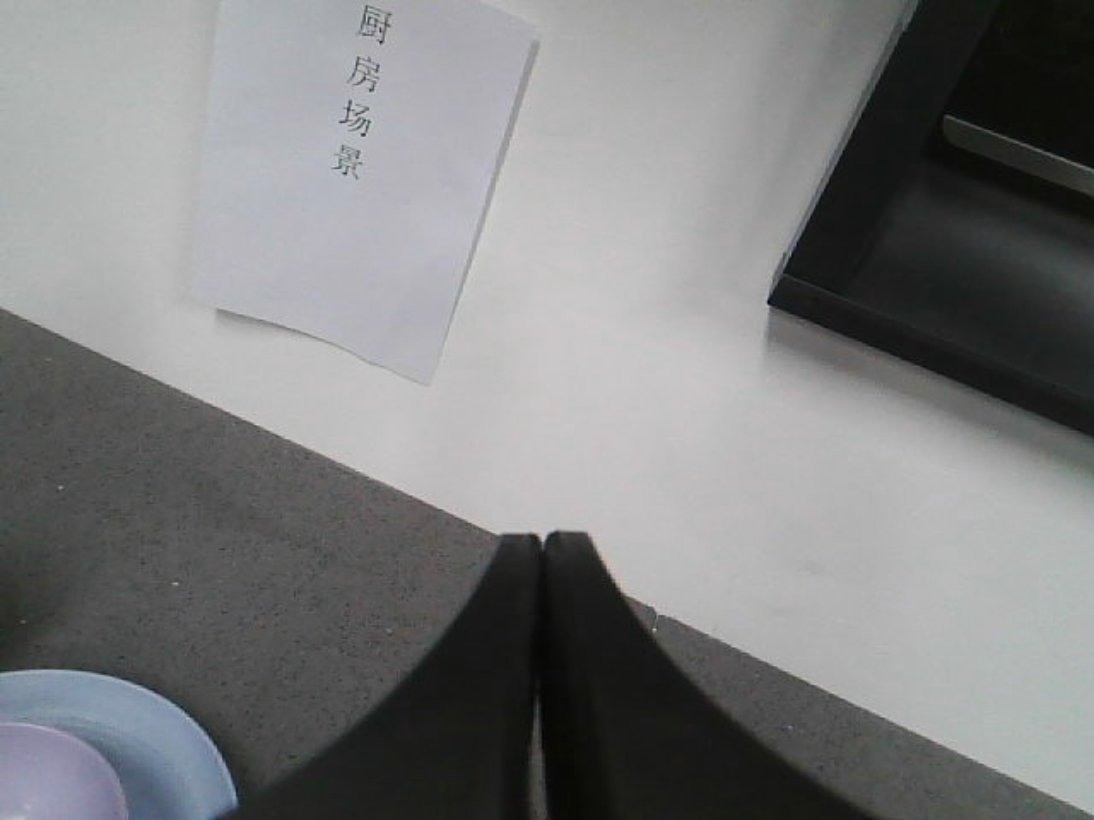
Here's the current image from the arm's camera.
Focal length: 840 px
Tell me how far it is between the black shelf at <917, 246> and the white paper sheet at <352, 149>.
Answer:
38.5 cm
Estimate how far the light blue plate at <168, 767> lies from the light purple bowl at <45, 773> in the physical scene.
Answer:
6.1 cm
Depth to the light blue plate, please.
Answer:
46.9 cm
